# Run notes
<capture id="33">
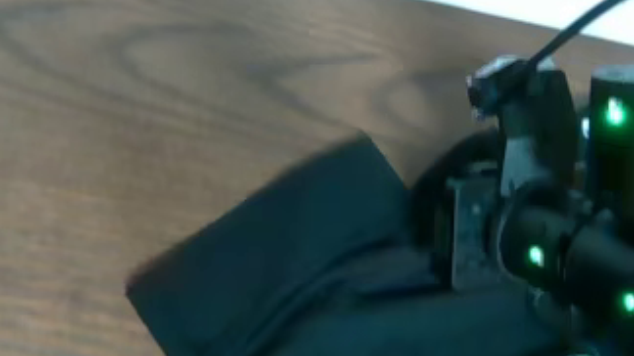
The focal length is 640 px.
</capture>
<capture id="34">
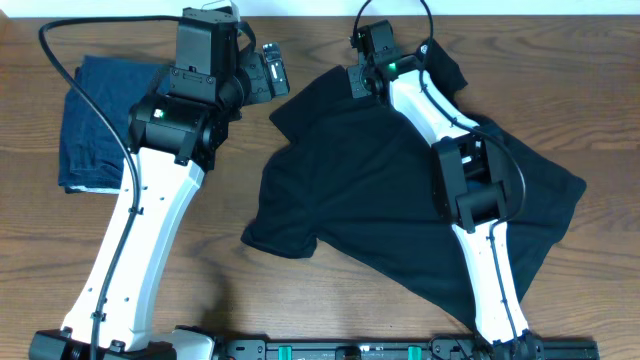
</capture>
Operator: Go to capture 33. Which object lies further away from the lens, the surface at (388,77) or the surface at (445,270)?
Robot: The surface at (388,77).
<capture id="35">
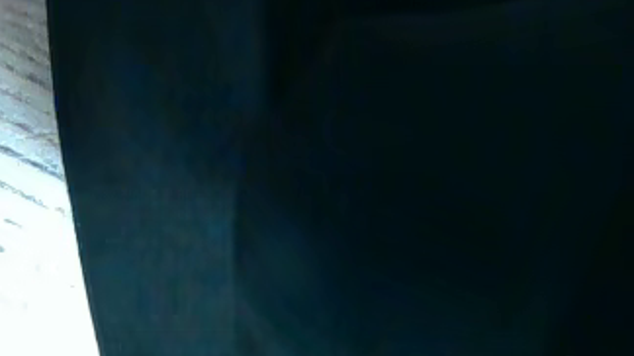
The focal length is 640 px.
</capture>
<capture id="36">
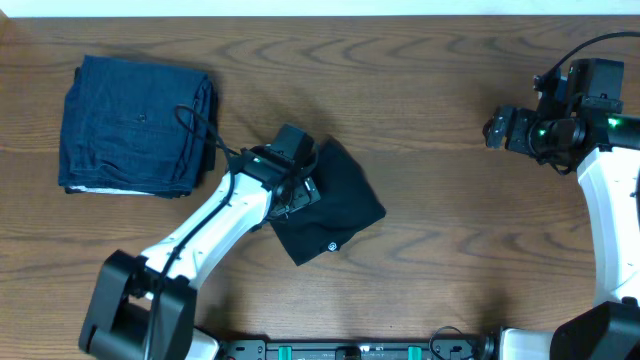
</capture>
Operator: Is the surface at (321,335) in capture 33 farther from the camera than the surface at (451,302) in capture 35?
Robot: Yes.
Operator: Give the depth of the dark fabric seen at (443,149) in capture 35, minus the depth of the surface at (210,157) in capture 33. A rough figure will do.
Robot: -301 millimeters.
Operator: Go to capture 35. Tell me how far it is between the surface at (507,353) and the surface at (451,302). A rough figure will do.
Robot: 17 millimeters.
